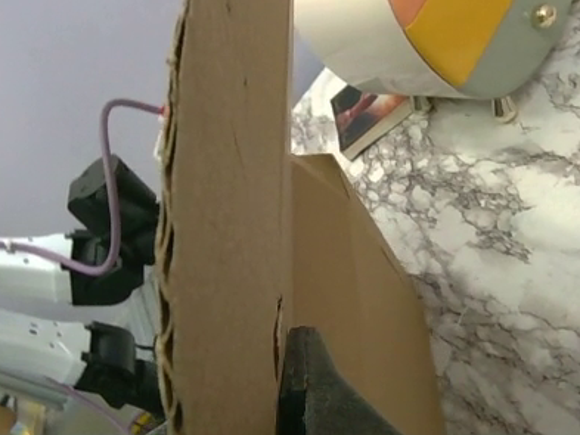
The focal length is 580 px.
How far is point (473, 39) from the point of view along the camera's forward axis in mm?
525

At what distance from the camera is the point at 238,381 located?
7.9 centimetres

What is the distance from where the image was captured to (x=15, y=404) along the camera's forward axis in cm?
105.7

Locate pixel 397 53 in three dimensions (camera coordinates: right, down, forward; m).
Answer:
(0.097, -0.146, 0.530)

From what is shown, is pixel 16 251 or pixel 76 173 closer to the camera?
pixel 16 251

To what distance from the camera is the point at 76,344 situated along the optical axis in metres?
0.70

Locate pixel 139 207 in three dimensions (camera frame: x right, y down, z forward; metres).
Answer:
(-0.148, -0.009, 0.584)

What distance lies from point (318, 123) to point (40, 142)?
1.358 ft

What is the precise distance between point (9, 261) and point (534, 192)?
52.0 centimetres

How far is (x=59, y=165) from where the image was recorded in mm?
911

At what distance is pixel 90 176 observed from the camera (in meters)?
0.58

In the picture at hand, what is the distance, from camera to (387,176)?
27.59 inches

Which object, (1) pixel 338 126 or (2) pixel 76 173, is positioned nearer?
(1) pixel 338 126

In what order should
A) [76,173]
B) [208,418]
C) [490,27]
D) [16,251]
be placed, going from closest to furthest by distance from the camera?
[208,418] < [490,27] < [16,251] < [76,173]

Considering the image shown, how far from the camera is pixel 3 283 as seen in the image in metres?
0.60

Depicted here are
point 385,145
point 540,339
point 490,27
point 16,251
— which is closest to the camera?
point 540,339

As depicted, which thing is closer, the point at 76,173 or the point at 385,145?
the point at 385,145

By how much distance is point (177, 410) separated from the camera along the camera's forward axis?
0.07m

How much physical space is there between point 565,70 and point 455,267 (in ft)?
0.75

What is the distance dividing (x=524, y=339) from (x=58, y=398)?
0.89m

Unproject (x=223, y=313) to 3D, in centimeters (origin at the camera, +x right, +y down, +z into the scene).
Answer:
(-0.9, 1.3, 7.8)

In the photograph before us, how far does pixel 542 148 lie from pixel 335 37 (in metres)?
0.23

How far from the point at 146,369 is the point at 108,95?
16.29 inches
